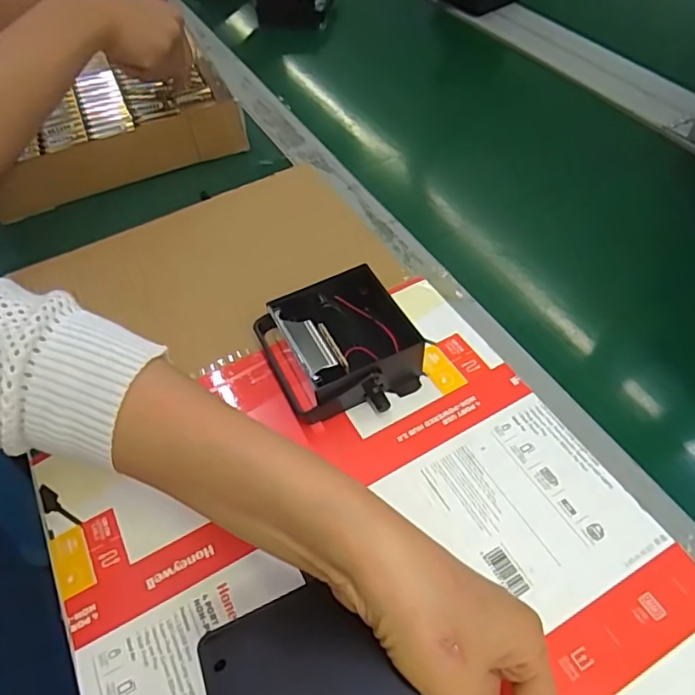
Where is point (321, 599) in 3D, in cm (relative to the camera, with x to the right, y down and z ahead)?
(-1.3, 12.3, 27.3)

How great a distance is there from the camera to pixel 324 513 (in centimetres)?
23.0

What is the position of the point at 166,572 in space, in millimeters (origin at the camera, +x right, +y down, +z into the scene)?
(-105, 130, 324)

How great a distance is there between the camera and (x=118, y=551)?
0.33 meters

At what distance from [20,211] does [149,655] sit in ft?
1.40

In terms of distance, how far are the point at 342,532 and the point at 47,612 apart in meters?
0.68

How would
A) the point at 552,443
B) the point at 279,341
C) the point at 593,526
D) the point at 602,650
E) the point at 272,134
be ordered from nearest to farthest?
1. the point at 602,650
2. the point at 593,526
3. the point at 552,443
4. the point at 279,341
5. the point at 272,134

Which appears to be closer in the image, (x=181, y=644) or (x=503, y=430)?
(x=181, y=644)

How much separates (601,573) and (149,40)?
57.7 centimetres

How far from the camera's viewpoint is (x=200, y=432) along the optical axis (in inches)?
9.95

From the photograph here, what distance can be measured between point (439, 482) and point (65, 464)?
0.24 metres

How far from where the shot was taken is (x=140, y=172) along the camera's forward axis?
562 millimetres

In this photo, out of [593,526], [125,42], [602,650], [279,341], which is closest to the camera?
[602,650]

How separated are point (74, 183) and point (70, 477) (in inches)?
12.49

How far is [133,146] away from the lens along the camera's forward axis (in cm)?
53.9

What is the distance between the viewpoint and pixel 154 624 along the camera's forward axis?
307mm

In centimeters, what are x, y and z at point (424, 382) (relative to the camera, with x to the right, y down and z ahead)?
(5.4, 2.5, 39.4)

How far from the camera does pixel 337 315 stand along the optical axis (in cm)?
41.1

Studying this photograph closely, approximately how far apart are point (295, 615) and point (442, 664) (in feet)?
0.27

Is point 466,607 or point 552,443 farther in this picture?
point 552,443

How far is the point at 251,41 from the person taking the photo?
34.76 inches

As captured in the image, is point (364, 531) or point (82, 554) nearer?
point (364, 531)

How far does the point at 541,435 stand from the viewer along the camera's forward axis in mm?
362
